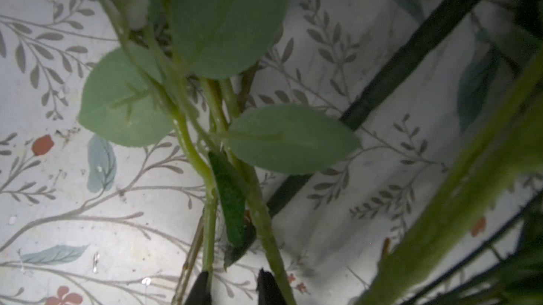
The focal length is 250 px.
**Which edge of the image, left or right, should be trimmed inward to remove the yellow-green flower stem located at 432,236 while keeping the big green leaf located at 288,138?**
Right

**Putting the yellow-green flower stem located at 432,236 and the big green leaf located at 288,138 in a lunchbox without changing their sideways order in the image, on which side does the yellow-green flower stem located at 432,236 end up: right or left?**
Right

